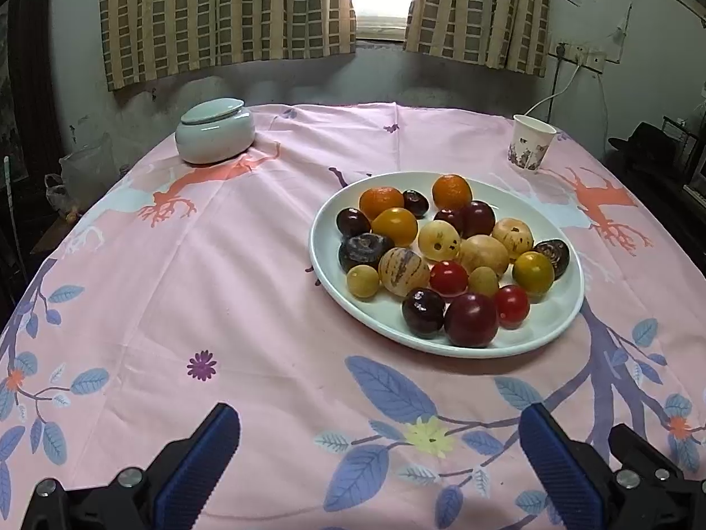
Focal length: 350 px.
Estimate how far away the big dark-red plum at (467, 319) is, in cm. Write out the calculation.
True span: about 3.8 cm
Endpoints: (445, 317), (498, 323)
Apparent span = sqrt((498 - 445)^2 + (323 - 317)^2) = 53 px
Depth = focal length * true span / apparent span = 350 * 3.8 / 53 = 25.1 cm
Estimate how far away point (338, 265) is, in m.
0.298
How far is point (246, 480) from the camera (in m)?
0.182
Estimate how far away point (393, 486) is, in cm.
18.6
